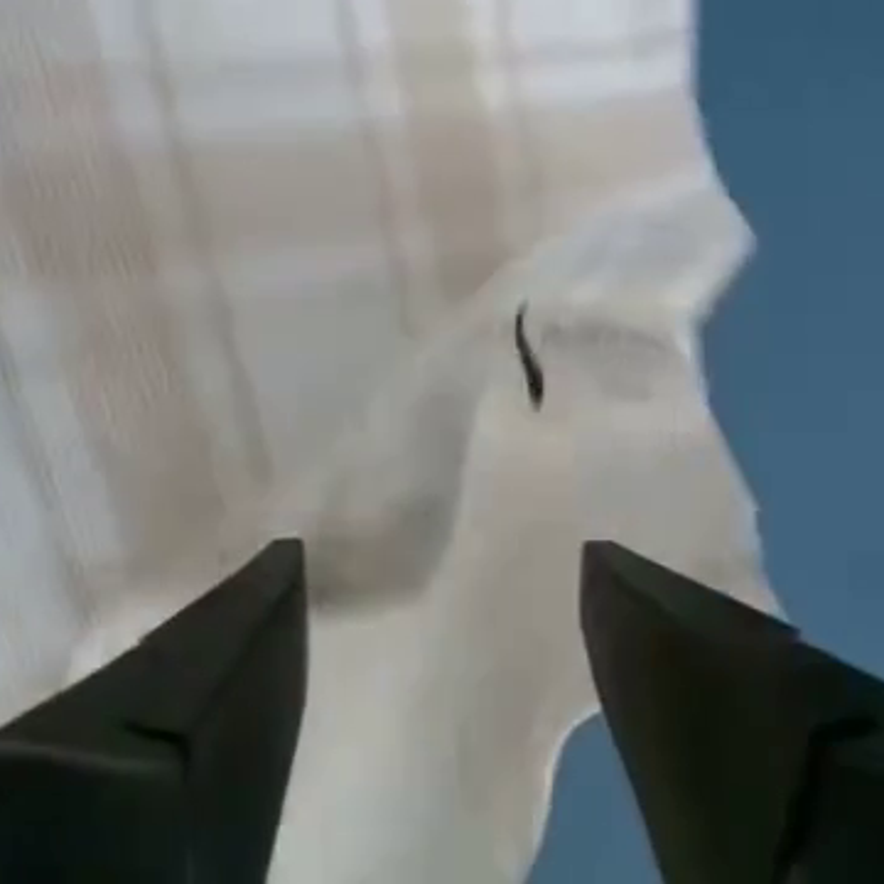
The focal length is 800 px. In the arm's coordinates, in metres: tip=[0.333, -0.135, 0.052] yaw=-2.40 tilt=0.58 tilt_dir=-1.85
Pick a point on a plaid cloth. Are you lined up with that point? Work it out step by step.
Plaid cloth: at (35, 249)
Where the gripper would land: (294, 531)
Gap right in the picture ≈ -0.047 m
Gap up in the picture ≈ 0.051 m
Picture right, in the arm's axes = (cos(yaw), sin(yaw)) = (cos(-2.40), sin(-2.40)) = (-0.737, -0.675)
Picture up, in the arm's axes = (-sin(yaw), cos(yaw)) = (0.675, -0.737)
Move = gap right · picture right + gap up · picture up = -0.047 · (-0.737, -0.675) + 0.051 · (0.675, -0.737) = (0.069, -0.006) m
Target = tip + move = (0.333, -0.135) + (0.069, -0.006) = (0.402, -0.141) m
Length of the move = √(0.069² + (-0.006)²) = 0.069 m
Lined up (within 0.02 m)? 0.069 ≥ 0.02, so no
